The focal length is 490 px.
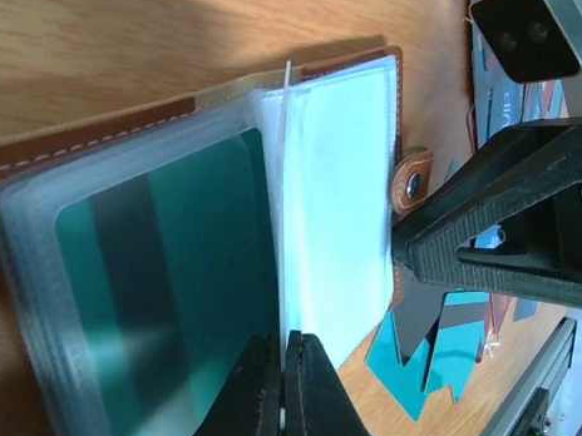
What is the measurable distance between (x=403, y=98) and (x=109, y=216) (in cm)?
13.8

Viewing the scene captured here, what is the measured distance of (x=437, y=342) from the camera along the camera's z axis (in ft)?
0.856

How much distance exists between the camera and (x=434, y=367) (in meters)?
0.265

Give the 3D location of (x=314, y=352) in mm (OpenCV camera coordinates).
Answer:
(4, 23, 85)

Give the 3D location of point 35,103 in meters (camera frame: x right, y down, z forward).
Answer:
(-0.044, -0.020, 0.083)

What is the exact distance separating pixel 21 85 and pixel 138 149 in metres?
0.022

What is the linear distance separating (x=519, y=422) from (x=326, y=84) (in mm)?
452

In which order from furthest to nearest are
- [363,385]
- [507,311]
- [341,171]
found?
[507,311], [363,385], [341,171]

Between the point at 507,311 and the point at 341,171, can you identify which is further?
the point at 507,311

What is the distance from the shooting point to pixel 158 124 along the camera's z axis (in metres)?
0.102

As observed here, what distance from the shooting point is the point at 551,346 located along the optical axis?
0.600 meters

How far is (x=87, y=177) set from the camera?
8.1 centimetres

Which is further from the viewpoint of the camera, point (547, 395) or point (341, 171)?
point (547, 395)

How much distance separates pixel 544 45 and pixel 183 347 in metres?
0.169

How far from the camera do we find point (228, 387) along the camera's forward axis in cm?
7.3

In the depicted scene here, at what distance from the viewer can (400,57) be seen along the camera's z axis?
0.183m

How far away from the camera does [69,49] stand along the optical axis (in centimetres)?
8.6

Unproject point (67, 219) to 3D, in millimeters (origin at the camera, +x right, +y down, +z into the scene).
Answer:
(-36, 0, 79)

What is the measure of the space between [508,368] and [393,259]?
0.293 meters

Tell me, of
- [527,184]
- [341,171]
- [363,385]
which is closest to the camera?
[341,171]

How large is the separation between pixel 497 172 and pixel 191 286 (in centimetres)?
14.0

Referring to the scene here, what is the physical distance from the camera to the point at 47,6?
0.081 meters

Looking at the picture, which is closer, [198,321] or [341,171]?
[198,321]
